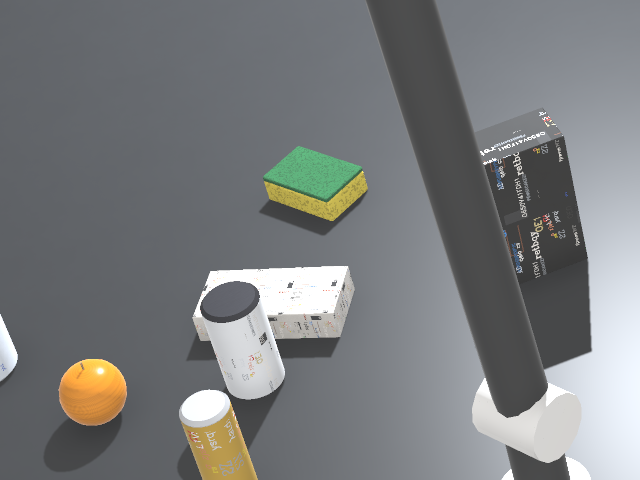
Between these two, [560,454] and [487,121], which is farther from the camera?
[487,121]

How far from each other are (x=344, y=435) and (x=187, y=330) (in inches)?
11.25

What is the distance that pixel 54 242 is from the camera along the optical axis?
256.9 cm

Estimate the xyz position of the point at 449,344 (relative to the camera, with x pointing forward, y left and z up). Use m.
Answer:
(2.248, -0.141, -0.114)

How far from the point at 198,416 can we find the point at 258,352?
183 mm

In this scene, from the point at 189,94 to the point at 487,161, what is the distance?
676 mm

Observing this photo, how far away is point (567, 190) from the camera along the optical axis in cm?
224.4

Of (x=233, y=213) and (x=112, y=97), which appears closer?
(x=233, y=213)

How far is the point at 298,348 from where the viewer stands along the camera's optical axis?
2.301m

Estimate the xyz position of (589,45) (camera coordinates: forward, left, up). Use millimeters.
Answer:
(2635, -345, 249)

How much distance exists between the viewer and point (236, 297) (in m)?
2.199

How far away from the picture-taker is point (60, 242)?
8.420ft

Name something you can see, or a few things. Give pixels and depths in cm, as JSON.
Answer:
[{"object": "can", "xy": [242, 340], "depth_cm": 219.4}, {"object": "box", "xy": [293, 299], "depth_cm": 231.2}]

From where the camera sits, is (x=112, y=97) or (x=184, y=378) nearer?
(x=184, y=378)

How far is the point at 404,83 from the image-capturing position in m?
1.662

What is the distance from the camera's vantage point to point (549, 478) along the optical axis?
1.960 meters

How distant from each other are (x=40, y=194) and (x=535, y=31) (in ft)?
2.222

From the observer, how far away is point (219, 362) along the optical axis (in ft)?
7.330
